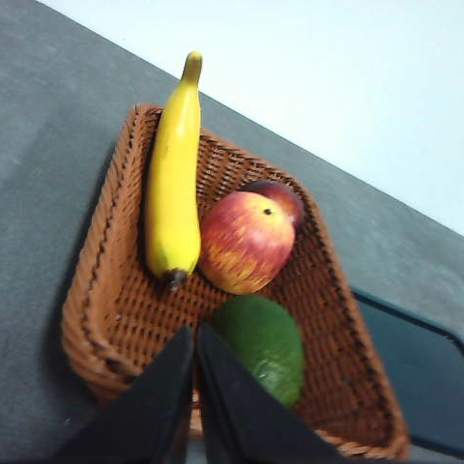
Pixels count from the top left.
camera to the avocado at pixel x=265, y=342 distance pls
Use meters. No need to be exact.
0.23 m
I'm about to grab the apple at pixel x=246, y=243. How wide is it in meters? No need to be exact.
0.08 m
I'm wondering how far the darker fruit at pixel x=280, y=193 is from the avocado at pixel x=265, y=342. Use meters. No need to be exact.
0.16 m
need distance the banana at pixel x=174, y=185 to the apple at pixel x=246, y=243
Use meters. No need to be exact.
0.07 m
